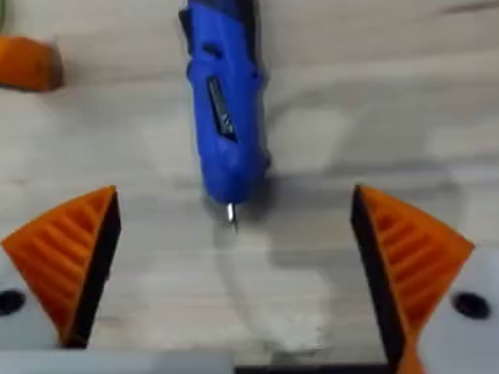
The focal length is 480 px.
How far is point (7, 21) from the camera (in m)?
0.402
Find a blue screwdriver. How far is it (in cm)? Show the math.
Pixel: (218, 15)
Endpoints: (192, 84), (261, 77)
Apparent size = sqrt((261 - 192)^2 + (84 - 77)^2) = 69 px
Real size ≈ 5.1 cm
Distance from the camera = focal length * real size / apparent size = 480 * 5.1 / 69 = 35.5 cm
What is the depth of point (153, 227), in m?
0.401
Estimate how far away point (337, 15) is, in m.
0.370
